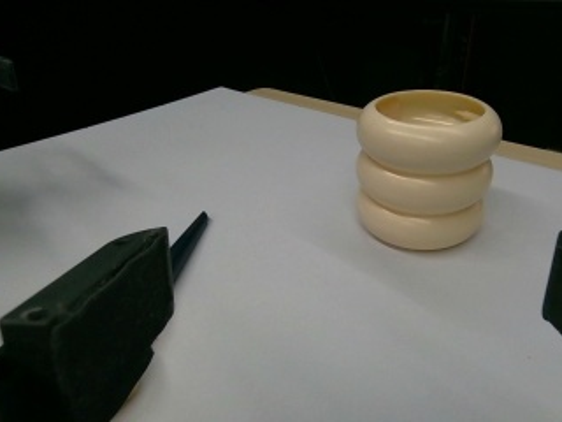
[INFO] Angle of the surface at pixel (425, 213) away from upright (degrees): 11
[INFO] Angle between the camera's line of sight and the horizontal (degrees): 32
